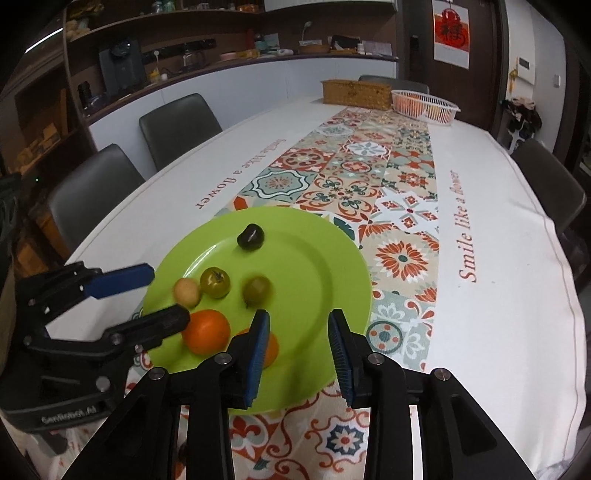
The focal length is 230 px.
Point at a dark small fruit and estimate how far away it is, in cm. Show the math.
Location: (251, 239)
Endpoints: (242, 248), (261, 228)
Size in pixels = √((261 − 242)² + (248 − 228)²) = 28 px
Physical size ≈ 2.9 cm
Depth = focal length × physical size / size in pixels = 230 × 2.9 / 28 = 23.8 cm
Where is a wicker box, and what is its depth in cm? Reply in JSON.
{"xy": [339, 92], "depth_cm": 69.1}
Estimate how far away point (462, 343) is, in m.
0.156
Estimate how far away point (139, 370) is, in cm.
16.2
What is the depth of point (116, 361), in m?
0.071
